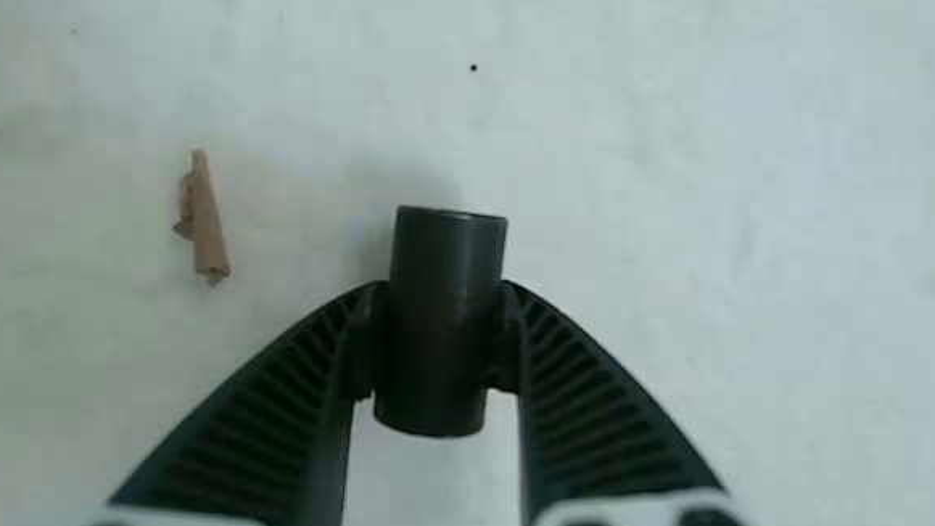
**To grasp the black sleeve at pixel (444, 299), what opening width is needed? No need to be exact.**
2 cm.

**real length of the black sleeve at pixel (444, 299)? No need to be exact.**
4 cm.

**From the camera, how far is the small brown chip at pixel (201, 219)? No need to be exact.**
12 cm.

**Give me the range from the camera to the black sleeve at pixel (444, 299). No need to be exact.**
11 cm.

